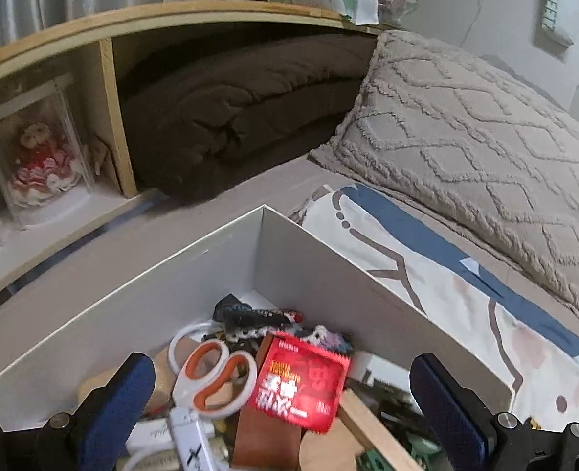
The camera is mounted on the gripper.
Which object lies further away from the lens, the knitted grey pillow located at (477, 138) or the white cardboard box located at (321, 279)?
The knitted grey pillow is the more distant one.
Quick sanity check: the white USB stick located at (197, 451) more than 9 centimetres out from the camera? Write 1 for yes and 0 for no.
1
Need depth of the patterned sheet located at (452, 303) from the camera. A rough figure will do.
About 34 centimetres from the camera.
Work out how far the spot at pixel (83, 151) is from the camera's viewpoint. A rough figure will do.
Maybe 39 centimetres.
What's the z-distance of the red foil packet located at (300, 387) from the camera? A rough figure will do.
I'd say 19 centimetres.
